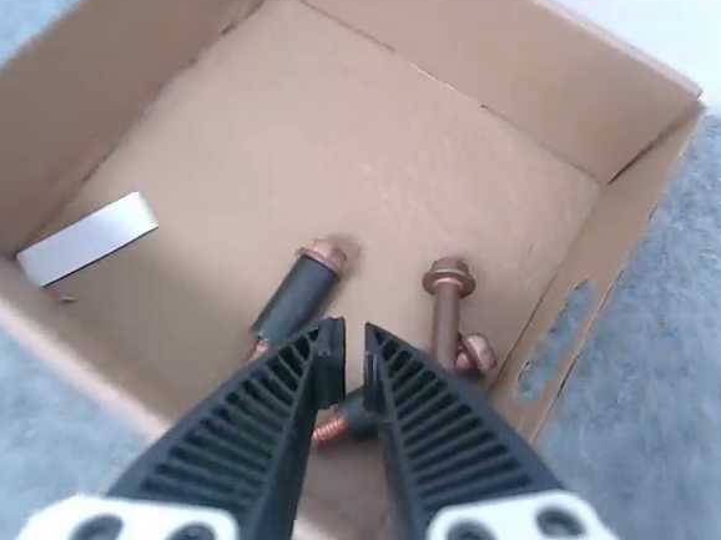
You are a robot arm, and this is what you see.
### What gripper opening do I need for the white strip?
About 19 millimetres

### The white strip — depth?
About 220 millimetres

